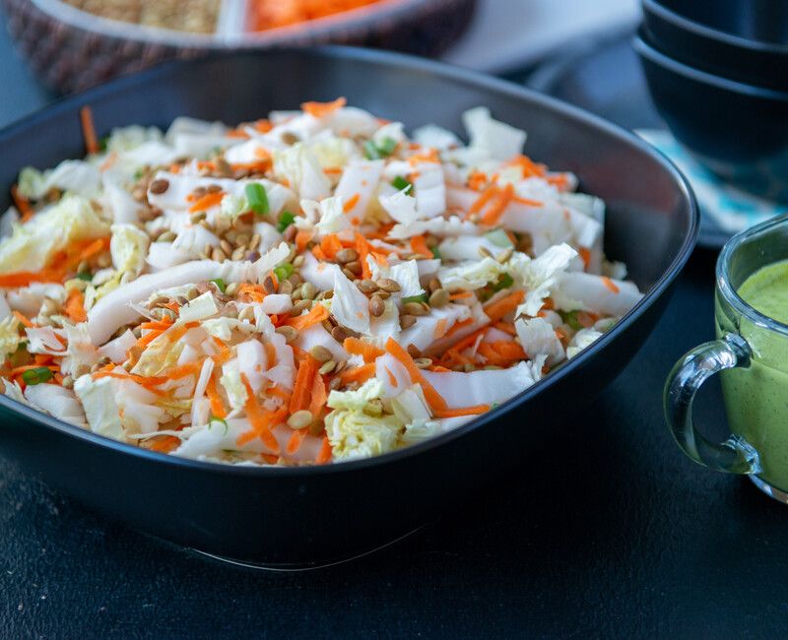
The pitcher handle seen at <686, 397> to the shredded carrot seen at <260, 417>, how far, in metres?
0.165 meters.
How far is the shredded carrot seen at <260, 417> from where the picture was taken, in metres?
0.571 meters.
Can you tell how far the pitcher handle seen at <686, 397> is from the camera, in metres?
0.585 meters.
